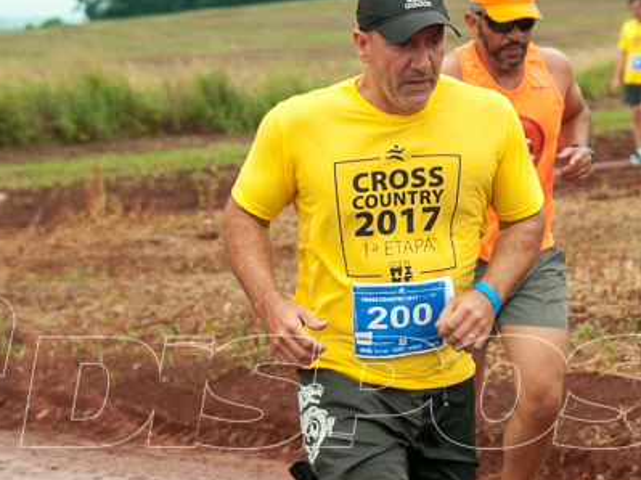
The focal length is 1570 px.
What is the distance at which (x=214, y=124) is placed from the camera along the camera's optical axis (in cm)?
3498

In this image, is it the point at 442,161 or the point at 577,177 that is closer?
the point at 442,161

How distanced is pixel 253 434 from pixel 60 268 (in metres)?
6.59

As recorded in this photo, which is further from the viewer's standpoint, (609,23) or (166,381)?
(609,23)

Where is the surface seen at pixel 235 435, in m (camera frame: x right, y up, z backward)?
(-0.55, -1.26, -10.17)

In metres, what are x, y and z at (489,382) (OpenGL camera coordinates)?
(1.06, -0.90, -9.86)

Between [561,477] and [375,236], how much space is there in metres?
4.20

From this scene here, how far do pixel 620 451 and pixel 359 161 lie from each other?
4.30 metres

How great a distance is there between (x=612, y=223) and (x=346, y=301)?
1146 centimetres

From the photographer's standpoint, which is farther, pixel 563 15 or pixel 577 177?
pixel 563 15

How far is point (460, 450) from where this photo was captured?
493 cm

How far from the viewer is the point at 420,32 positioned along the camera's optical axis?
4730 millimetres

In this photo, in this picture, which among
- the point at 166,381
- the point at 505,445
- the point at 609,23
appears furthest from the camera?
the point at 609,23

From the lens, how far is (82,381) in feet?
37.6

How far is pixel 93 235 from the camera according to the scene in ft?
61.6

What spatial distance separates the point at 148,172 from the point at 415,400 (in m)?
21.5

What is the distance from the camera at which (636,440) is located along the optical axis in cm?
868

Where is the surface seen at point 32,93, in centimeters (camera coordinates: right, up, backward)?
(-599, 304, -3368)

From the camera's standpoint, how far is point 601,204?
59.1 ft

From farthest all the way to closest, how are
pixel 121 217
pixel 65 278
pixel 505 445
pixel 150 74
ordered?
pixel 150 74, pixel 121 217, pixel 65 278, pixel 505 445

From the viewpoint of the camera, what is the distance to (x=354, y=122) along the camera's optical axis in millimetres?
4899

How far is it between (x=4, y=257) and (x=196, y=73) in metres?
18.8

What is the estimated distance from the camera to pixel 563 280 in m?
6.83
